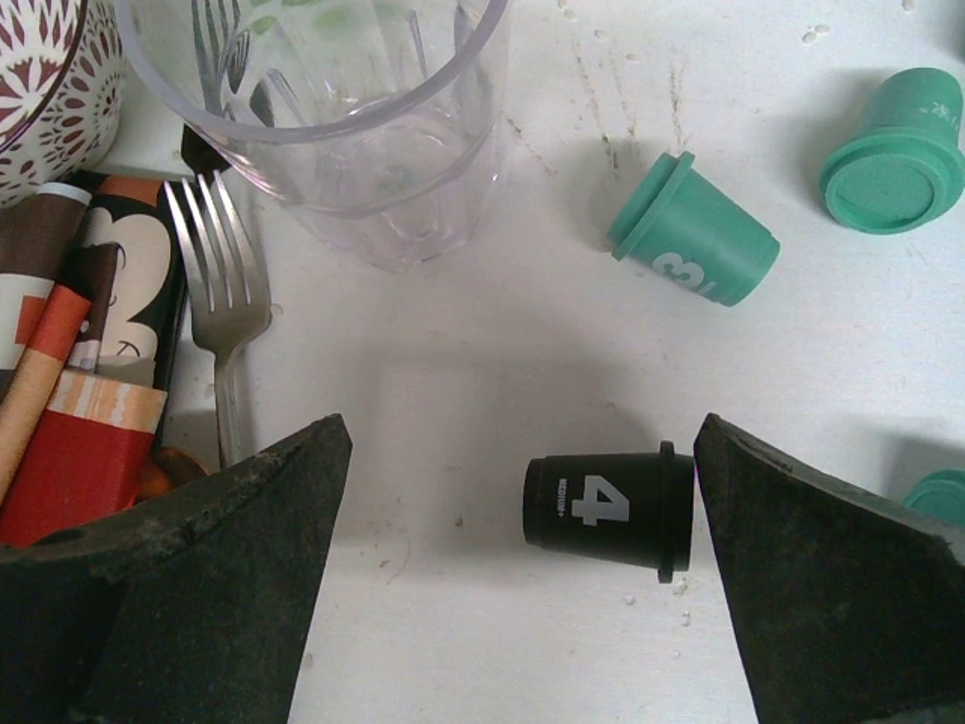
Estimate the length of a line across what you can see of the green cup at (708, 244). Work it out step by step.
Actual size: about 4.4 cm
Opposite edges: (635, 193), (760, 281)
Apparent size = sqrt((760 - 635)^2 + (281 - 193)^2) = 153 px
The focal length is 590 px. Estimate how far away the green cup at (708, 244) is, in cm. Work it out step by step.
Depth = focal length * actual size / apparent size = 590 * 4.4 / 153 = 17.0 cm
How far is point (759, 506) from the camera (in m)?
0.111
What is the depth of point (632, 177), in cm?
19.9
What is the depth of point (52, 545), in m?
0.069
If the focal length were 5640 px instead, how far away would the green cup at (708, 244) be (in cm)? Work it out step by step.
Depth = focal length * actual size / apparent size = 5640 * 4.4 / 153 = 162.2 cm
